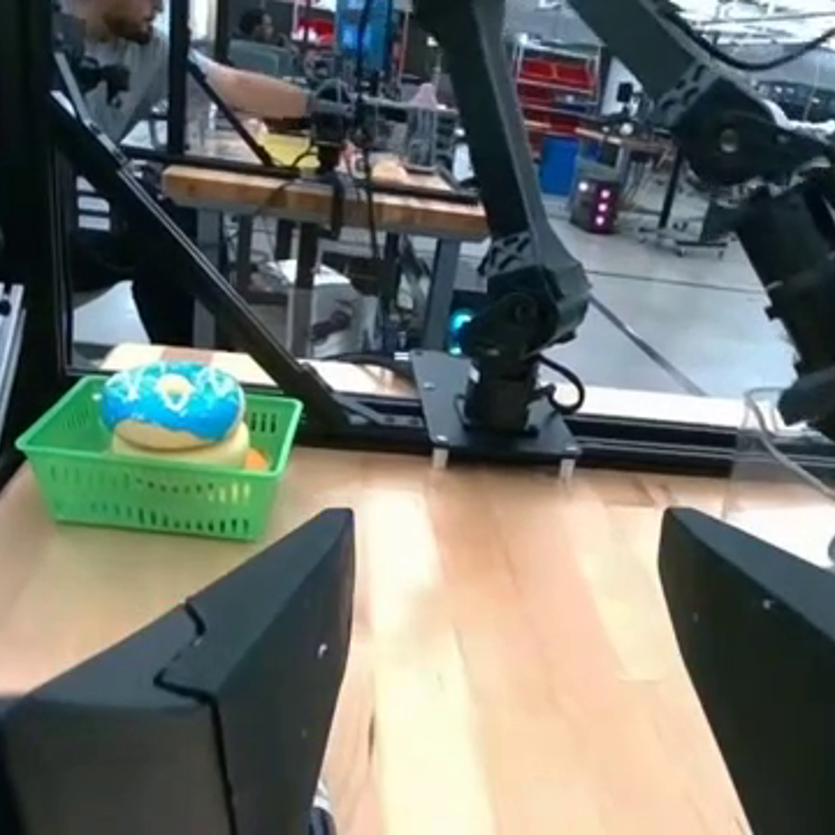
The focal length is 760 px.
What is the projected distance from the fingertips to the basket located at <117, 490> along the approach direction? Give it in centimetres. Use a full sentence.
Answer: In the pointing direction, the distance still to close between the jaws and the basket located at <117, 490> is 29.4 cm.
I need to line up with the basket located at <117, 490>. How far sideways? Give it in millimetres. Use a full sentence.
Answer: Lining my fingers up with the basket located at <117, 490> takes a sideways move of 201 mm to the left.
